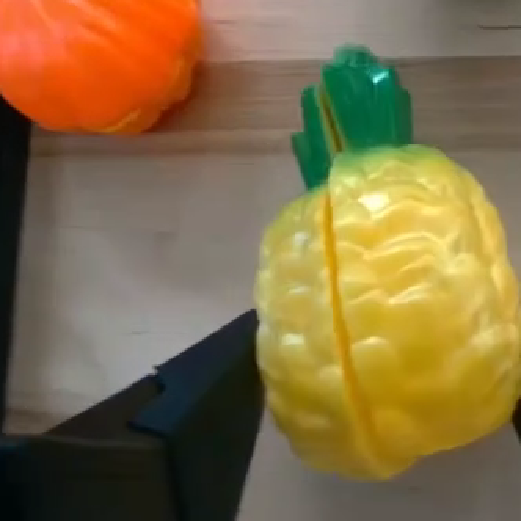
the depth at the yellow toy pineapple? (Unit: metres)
It's roughly 0.078 metres from the lens.
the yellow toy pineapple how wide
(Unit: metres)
Maybe 0.045 metres.
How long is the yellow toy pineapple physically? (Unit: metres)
Looks like 0.074 metres.
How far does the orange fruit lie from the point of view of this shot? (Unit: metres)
Approximately 0.100 metres.
